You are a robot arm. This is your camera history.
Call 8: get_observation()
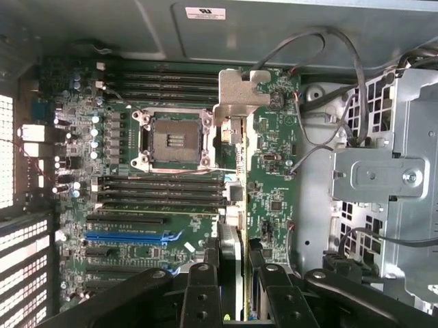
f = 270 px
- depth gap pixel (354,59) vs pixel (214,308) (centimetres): 15
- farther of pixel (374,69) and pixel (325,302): pixel (374,69)
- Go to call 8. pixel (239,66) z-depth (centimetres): 31
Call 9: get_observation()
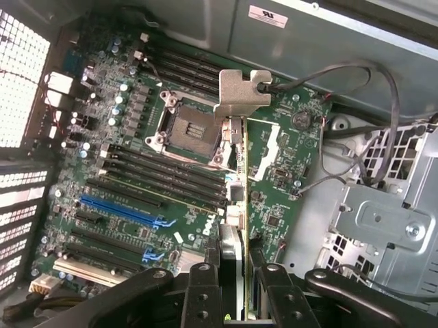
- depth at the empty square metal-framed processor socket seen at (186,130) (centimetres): 31
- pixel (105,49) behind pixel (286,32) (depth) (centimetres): 9
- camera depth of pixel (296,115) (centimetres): 31
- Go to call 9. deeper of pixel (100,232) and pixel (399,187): pixel (100,232)
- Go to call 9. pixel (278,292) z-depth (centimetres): 9
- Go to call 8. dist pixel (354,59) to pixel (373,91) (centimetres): 7
